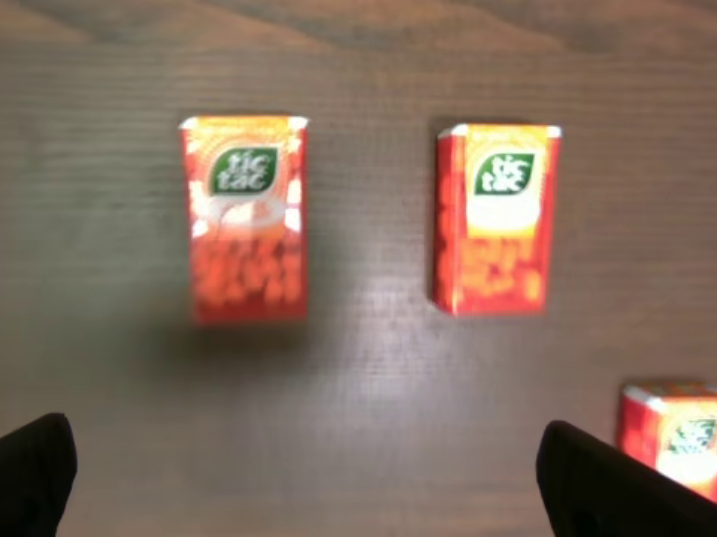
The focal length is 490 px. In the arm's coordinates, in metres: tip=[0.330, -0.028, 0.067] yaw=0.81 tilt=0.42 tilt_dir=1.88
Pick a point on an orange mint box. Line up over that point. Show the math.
Orange mint box: at (244, 149)
Going straight down, the gripper lands at: (264, 347)
Offset right in the picture ≈ -0.007 m
Offset up in the picture ≈ 0.068 m
Picture right, in the arm's axes = (cos(yaw), sin(yaw)) = (cos(0.81), sin(0.81)) = (0.689, 0.724)
Picture up, in the arm's axes = (-sin(yaw), cos(yaw)) = (-0.724, 0.689)
Move = offset right × picture right + offset up × picture up = -0.007 × (0.689, 0.724) + 0.068 × (-0.724, 0.689) = (-0.054, 0.042) m
New position = tip + move = (0.330, -0.028) + (-0.054, 0.042) = (0.276, 0.014) m
Length of the move = √((-0.054)² + 0.042²) = 0.068 m
Lined up before moving (within 0.02 m)? 0.068 ≥ 0.02, so no
